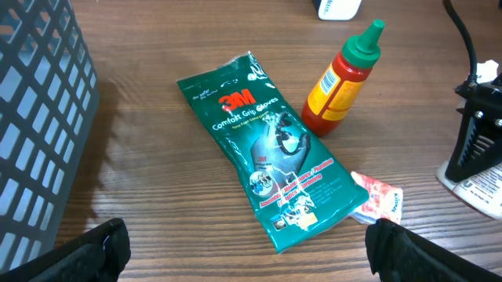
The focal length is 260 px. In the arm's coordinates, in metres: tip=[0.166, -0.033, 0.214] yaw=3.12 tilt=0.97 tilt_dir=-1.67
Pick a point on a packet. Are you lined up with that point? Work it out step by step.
Packet: pixel (303, 193)
Going straight down, the gripper lands at: (227, 266)
Offset right in the picture ≈ 0.090 m
Offset up in the picture ≈ 0.083 m
Picture right, in the arm's axes = (cos(yaw), sin(yaw)) = (cos(3.12), sin(3.12)) = (-1.000, 0.022)
Picture up, in the arm's axes = (-sin(yaw), cos(yaw)) = (-0.022, -1.000)
Move = offset right * picture right + offset up * picture up = 0.090 * (-1.000, 0.022) + 0.083 * (-0.022, -1.000) = (-0.092, -0.081) m
Goal = tip + move = (0.166, -0.033) + (-0.092, -0.081) = (0.074, -0.114) m
Length of the move = sqrt((-0.092)^2 + (-0.081)^2) = 0.123 m
Lined up (within 0.02 m)? 0.123 >= 0.02, so no
